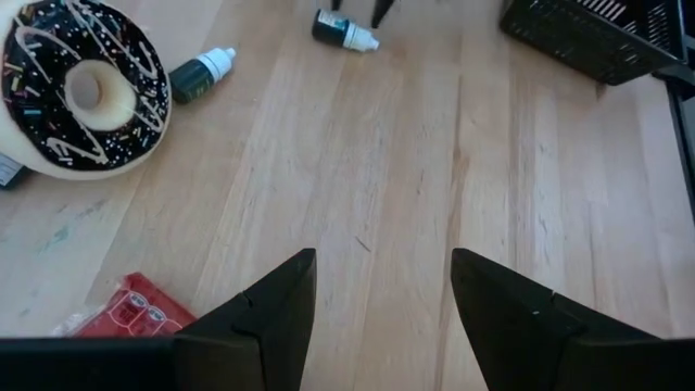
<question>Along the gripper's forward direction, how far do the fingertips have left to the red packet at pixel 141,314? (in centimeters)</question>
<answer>3.1 centimeters</answer>
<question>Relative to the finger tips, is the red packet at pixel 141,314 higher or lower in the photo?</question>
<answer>Lower</answer>
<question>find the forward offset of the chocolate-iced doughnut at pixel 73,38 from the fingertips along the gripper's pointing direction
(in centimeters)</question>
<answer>6.1 centimeters</answer>
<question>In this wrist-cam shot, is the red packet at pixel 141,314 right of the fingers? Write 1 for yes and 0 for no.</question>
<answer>0</answer>
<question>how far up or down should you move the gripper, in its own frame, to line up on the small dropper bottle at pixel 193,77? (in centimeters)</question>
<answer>Up by 5.2 centimeters</answer>
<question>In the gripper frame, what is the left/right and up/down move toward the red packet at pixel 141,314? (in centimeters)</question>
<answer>Left by 10.2 centimeters and down by 4.5 centimeters</answer>
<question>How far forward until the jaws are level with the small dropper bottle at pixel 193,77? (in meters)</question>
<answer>0.121 meters</answer>
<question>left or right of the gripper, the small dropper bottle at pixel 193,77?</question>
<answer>Left</answer>
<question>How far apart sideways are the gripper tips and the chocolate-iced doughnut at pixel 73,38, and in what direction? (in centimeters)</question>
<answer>Left by 12.5 centimeters</answer>
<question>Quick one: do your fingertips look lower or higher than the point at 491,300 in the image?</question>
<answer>Higher</answer>
